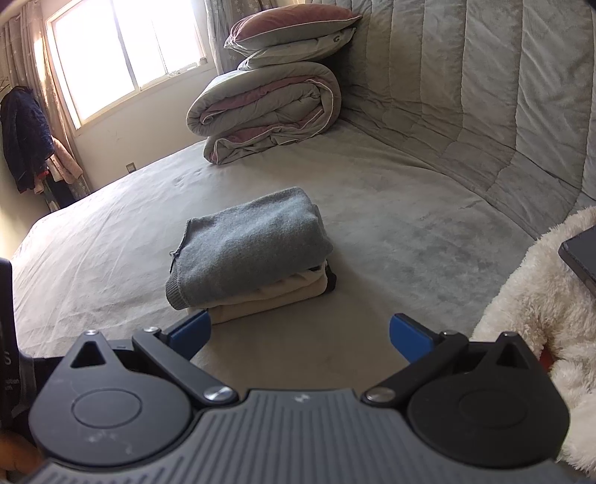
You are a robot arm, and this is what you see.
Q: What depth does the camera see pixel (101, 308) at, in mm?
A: 387
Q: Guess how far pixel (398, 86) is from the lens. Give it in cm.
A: 62.8
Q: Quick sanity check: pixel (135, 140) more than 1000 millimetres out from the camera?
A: yes
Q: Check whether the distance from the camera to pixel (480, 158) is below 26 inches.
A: yes
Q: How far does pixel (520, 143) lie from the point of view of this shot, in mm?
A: 336
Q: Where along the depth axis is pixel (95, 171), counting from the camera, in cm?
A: 198.9
